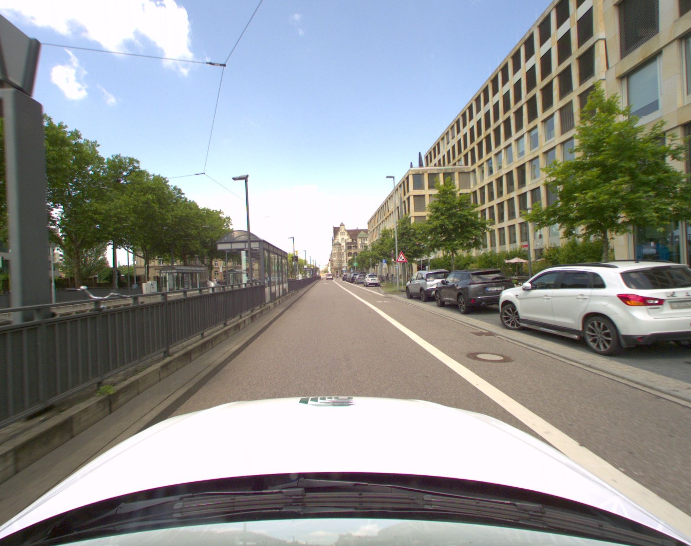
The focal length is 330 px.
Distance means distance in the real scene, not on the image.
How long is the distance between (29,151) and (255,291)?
8.49 metres

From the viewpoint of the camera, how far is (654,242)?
24.6 metres

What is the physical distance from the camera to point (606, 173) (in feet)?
38.5

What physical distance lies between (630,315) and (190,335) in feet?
24.0

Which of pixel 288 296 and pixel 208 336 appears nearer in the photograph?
pixel 208 336

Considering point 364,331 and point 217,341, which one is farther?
point 364,331

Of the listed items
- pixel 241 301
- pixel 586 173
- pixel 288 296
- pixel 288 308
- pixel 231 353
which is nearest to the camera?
pixel 231 353

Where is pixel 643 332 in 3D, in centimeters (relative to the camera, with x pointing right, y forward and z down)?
(469, 559, 92)

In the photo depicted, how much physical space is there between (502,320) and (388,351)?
407cm

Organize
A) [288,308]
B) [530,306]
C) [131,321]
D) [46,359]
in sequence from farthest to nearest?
[288,308] > [530,306] > [131,321] > [46,359]

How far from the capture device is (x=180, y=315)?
5.26m

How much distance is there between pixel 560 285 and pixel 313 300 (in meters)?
14.0

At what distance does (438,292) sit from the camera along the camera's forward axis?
48.5 feet

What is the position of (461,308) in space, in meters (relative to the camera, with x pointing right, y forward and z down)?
(4.09, 12.19, 1.28)

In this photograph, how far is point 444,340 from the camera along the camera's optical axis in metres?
7.68

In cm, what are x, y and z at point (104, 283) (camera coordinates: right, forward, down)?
(-3889, 5011, 170)

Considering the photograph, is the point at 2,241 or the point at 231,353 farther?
the point at 2,241

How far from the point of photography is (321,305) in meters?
16.2

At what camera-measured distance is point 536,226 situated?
1174 centimetres

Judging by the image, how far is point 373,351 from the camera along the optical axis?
6.56m

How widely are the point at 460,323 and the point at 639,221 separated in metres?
6.03

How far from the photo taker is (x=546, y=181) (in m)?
11.3

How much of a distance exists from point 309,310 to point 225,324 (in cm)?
659
